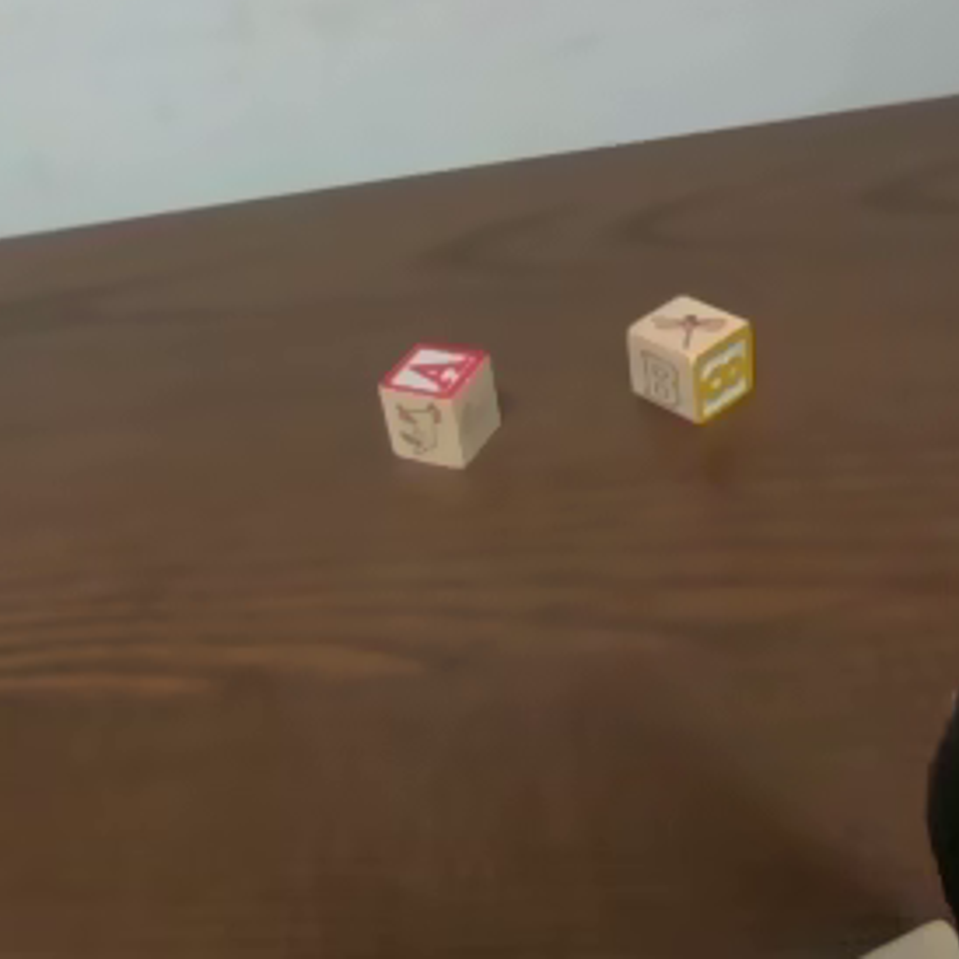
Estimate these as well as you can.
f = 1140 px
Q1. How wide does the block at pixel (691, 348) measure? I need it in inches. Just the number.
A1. 1.8

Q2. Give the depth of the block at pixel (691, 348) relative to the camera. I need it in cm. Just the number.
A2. 37.9

